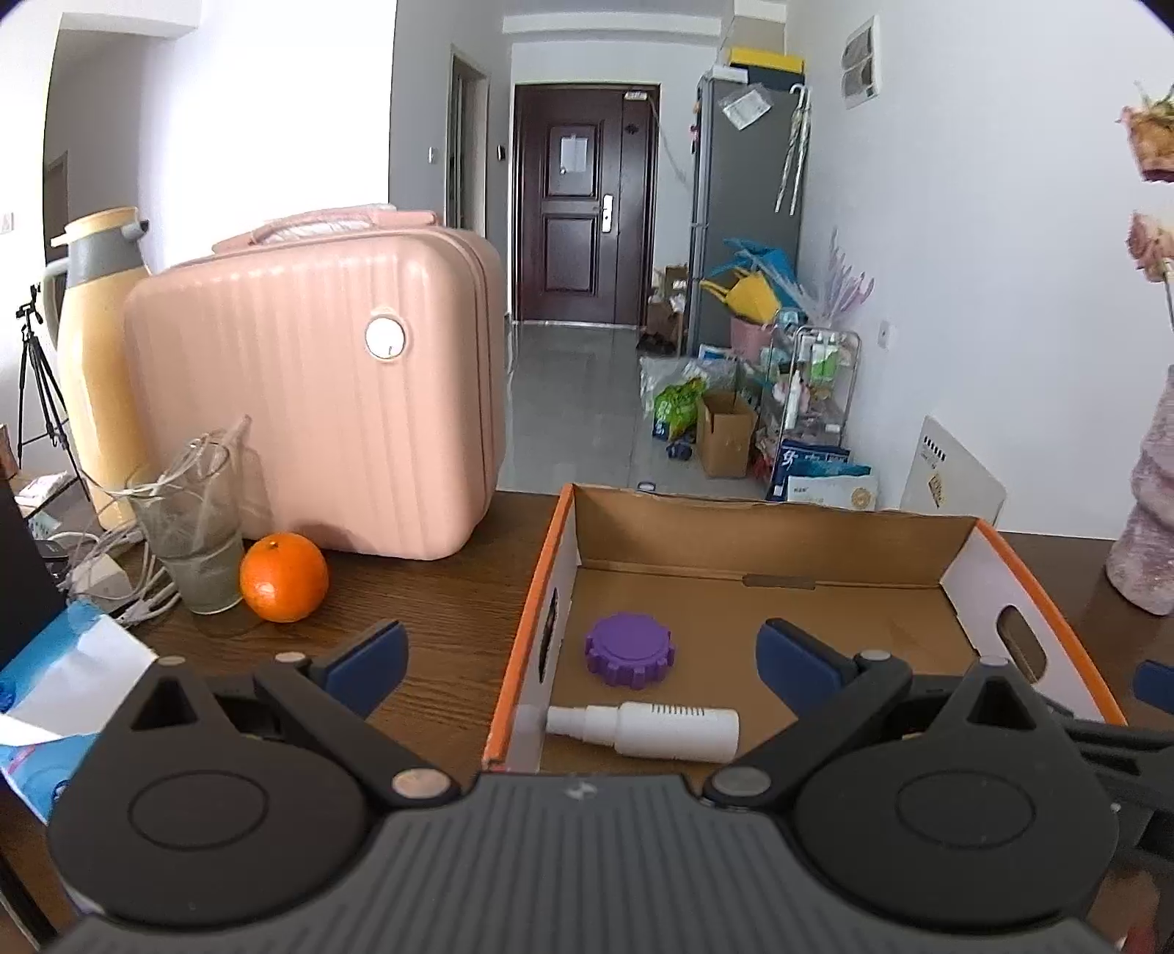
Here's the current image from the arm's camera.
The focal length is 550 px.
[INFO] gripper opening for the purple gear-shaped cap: 53 millimetres
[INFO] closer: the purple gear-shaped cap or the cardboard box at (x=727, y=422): the purple gear-shaped cap
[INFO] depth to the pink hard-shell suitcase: 300 millimetres
